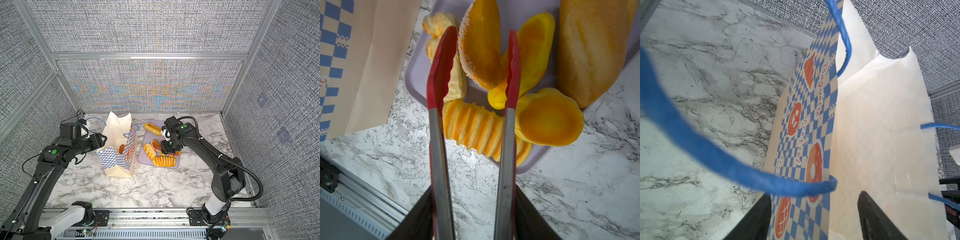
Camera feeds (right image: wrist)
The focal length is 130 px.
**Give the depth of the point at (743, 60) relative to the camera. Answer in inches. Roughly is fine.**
That's 15 inches.

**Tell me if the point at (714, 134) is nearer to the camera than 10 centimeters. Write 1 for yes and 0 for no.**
0

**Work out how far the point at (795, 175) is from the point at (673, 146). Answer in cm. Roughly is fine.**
29 centimeters or so.

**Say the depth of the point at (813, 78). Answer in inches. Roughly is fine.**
Close to 6 inches.

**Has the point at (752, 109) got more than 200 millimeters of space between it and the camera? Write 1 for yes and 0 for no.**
1

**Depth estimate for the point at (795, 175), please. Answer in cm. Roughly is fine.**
Around 12 centimeters.

